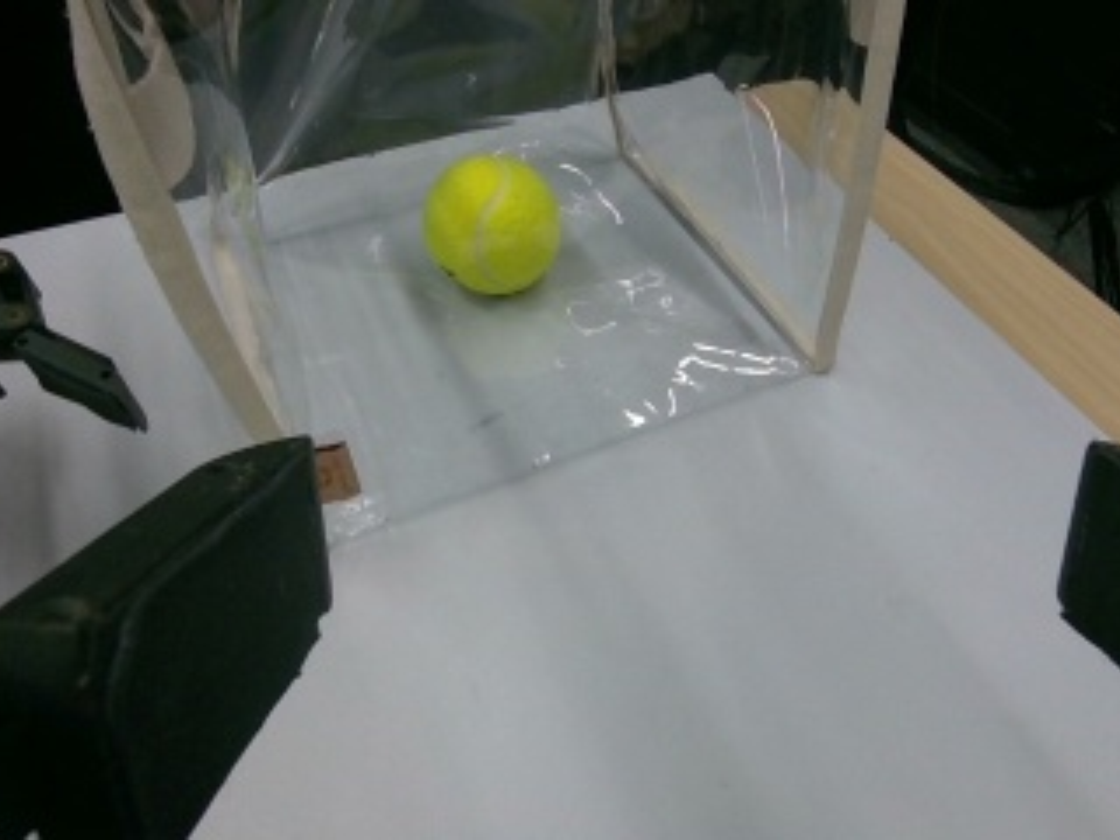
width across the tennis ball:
6.2 centimetres
